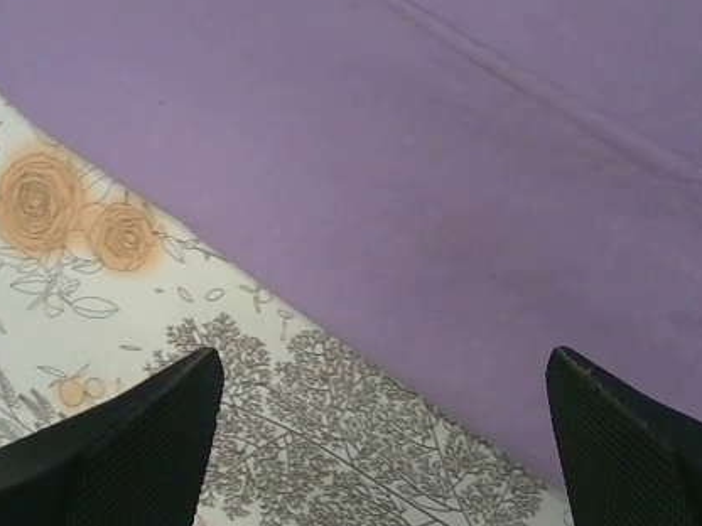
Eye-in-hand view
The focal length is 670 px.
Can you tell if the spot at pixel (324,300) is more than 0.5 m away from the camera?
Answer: nope
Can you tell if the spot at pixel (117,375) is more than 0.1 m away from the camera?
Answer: yep
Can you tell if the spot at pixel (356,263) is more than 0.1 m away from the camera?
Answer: yep
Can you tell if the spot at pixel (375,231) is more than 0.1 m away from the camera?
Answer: yep
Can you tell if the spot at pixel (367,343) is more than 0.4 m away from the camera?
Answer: nope
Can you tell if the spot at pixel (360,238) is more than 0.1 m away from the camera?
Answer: yep
